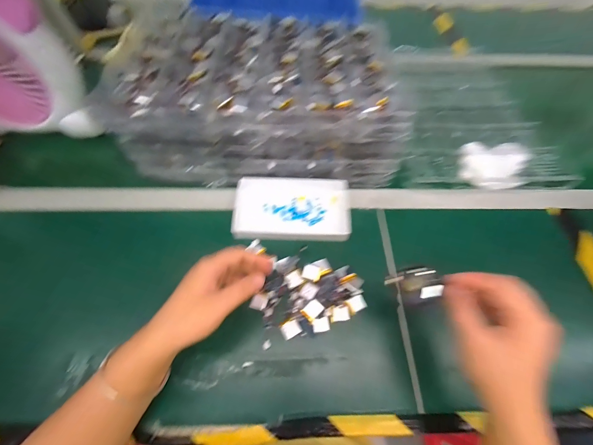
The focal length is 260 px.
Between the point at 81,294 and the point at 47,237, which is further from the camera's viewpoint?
the point at 81,294

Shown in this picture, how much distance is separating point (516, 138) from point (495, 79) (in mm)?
178

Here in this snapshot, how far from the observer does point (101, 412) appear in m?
0.237

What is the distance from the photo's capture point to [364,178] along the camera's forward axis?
0.444 meters

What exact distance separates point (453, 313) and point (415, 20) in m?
0.896

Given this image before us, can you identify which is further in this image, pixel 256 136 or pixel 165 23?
pixel 165 23

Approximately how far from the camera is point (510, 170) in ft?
1.668

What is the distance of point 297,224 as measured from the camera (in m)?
0.425

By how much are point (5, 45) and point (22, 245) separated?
32.1 centimetres

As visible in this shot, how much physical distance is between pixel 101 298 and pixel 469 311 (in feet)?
1.934

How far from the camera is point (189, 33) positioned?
1.520 ft

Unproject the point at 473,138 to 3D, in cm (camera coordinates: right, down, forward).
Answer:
(34.7, -16.5, 51.3)

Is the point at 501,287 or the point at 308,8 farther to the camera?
the point at 308,8

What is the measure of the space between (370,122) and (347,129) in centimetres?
3.3

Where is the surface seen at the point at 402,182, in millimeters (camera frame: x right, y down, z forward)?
(187, -71, 462)

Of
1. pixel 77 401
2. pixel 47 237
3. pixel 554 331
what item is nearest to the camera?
pixel 554 331

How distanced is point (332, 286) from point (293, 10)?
819 millimetres

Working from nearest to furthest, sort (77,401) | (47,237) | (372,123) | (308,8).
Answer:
1. (77,401)
2. (372,123)
3. (47,237)
4. (308,8)

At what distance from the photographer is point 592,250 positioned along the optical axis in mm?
411

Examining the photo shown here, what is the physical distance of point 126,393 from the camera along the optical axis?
241 mm

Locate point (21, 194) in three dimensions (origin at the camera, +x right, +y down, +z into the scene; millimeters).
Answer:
(-486, -50, 461)

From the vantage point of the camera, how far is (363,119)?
0.368 metres

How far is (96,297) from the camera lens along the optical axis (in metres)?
0.488
